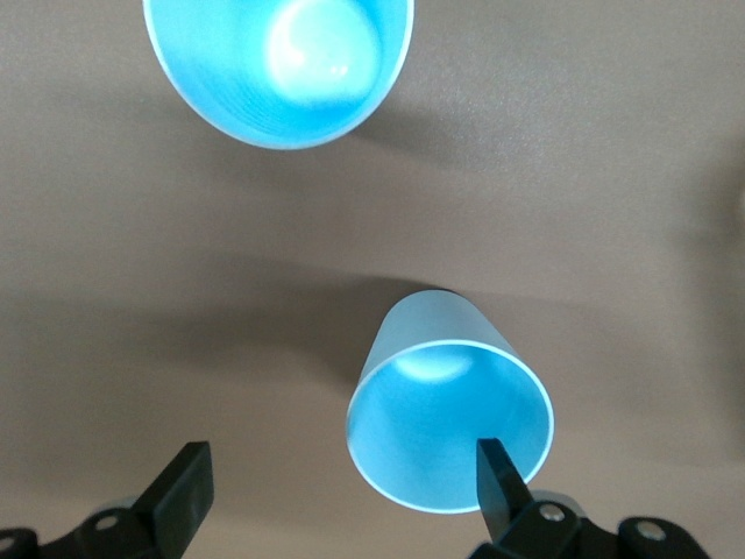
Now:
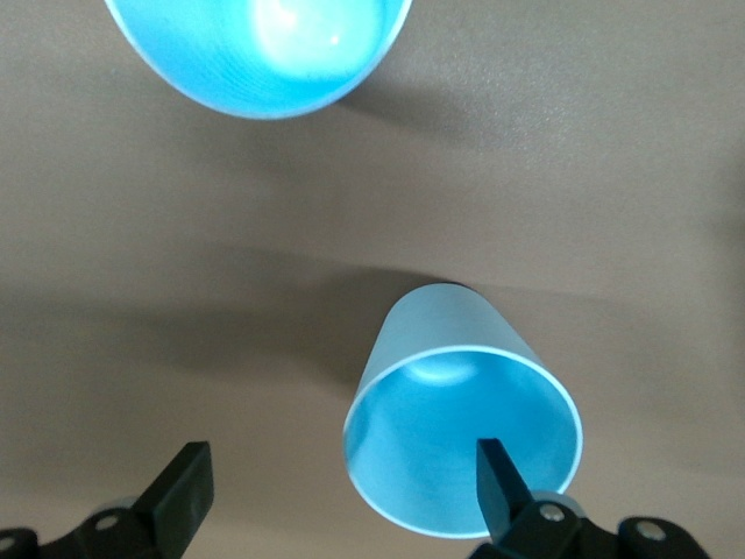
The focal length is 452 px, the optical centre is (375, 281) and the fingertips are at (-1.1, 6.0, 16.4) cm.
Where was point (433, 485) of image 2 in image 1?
[427, 467]
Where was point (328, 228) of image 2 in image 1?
[331, 240]
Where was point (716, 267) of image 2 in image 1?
[677, 275]
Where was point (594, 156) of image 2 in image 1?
[567, 177]
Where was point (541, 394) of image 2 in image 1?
[522, 386]
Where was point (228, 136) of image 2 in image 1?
[243, 158]
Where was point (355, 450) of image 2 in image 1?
[356, 436]
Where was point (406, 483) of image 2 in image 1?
[402, 465]
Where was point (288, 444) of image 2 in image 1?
[290, 438]
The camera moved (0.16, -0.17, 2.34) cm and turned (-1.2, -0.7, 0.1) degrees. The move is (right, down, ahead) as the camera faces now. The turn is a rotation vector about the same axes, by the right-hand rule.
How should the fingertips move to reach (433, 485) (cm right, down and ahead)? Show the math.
Match in image 1: (427, 467)
Lens distortion: small
Without the rotation = (427, 467) rotated by (1.2, 0.7, -0.1) degrees = (432, 456)
Shift in y = 456 − 485 = -29 px
Pixels from centre = 456 − 281 = 175 px
Depth = (focal length × move down − pixels from centre × move ahead) ÷ shift = (452 × (-0.17) − 175 × 2.34) ÷ (-29) = (-76.84 − 409.5) ÷ (-29) = -486.34 ÷ (-29) = 16.8 cm
Right of the camera = (x − centre x) × depth ÷ focal length = (433 − 375) × 16.8 ÷ 452 = 2.2 cm
Down from the camera = (y − centre y) × depth ÷ focal length = (485 − 281) × 16.8 ÷ 452 = 7.6 cm
From the fingertips = (right, down, depth) − fingertips = (2.2, 7.6, 16.8) − (-1.1, 6.0, 16.4) = (3.3, 1.6, 0.4) cm
Would the fingertips close on that exact spot? maybe
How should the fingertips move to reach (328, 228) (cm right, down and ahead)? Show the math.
Match in image 1: (331, 240)
Lens distortion: small
Without the rotation = (331, 240) rotated by (1.2, 0.7, -0.1) degrees = (336, 231)
Shift in x = 336 − 328 = 8 px, too small to triangulate
Depth by eye ≈ 20.9 cm
Right of the camera = (x − centre x) × depth ÷ focal length = (328 − 375) × 20.9 ÷ 452 = -2.2 cm
Down from the camera = (y − centre y) × depth ÷ focal length = (228 − 281) × 20.9 ÷ 452 = -2.5 cm
From the fingertips = (right, down, depth) − fingertips = (-2.2, -2.5, 20.9) − (-1.1, 6.0, 16.4) = (-1.1, -8.5, 4.5) cm
Would the fingertips close on that exact spot? no
